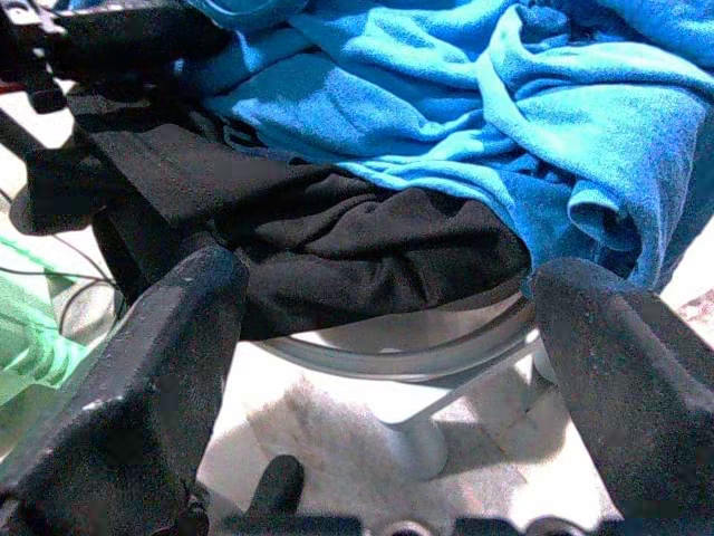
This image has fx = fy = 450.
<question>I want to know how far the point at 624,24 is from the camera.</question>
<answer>approx. 165 millimetres</answer>
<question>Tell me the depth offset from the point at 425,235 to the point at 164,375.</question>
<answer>approx. -99 millimetres</answer>
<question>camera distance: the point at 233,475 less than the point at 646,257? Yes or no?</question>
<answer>no</answer>
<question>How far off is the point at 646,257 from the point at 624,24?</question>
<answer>approx. 91 millimetres</answer>
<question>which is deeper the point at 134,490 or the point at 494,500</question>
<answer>the point at 494,500</answer>
